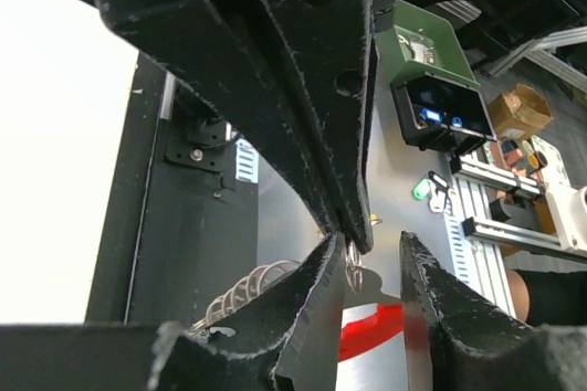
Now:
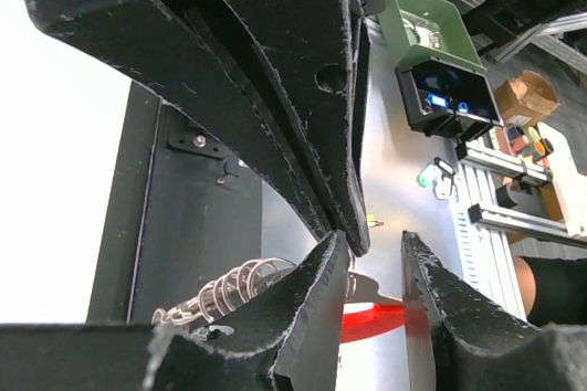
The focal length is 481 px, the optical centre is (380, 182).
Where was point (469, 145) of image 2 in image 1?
[463, 159]
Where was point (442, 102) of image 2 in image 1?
[436, 116]
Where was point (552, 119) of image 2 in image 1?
[545, 133]
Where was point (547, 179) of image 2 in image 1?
[540, 193]
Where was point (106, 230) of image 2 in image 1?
[103, 243]
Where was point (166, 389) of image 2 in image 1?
on the gripper
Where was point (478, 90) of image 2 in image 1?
[471, 104]
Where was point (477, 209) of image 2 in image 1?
[470, 222]
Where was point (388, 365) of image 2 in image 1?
[382, 378]
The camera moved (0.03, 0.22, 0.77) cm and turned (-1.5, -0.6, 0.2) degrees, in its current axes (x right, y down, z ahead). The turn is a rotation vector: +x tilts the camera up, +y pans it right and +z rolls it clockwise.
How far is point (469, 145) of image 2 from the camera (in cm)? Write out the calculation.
Match in image 1: (463, 159)
Lens distortion: small
With the camera's turn undone = (463, 159) rotated by (1.5, 0.6, -0.2) degrees = (468, 146)
Shift in x = 468 - 469 = -1 px, too small to triangulate
Depth by eye ~ 88.0 cm
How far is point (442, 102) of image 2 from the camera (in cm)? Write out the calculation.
Match in image 1: (436, 116)
Lens distortion: small
With the camera's turn undone = (436, 116) rotated by (1.5, 0.6, -0.2) degrees = (441, 103)
Shift in x = 441 - 442 = -1 px, too small to triangulate
Depth by eye ~ 89.9 cm
